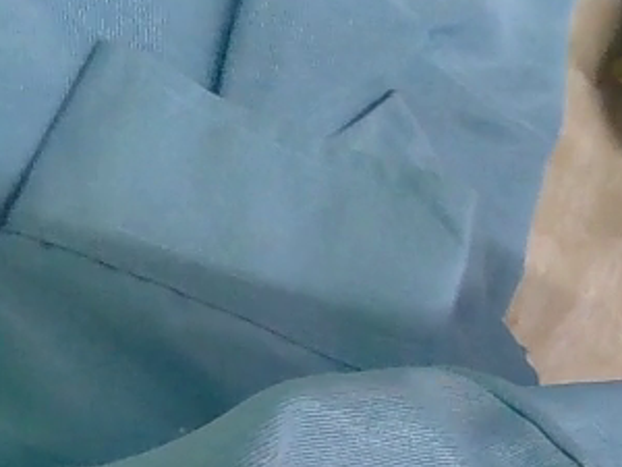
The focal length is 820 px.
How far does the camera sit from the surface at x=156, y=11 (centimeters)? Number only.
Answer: 21
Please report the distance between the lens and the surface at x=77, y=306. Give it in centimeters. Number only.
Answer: 19
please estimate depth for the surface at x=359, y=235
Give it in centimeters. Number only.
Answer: 25
